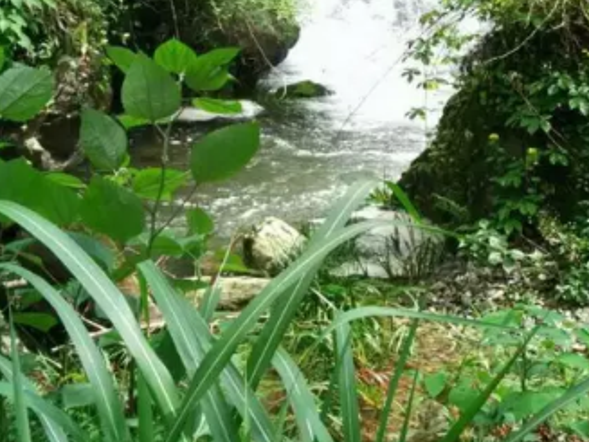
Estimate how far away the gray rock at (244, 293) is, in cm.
346.9
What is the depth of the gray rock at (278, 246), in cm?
386.5
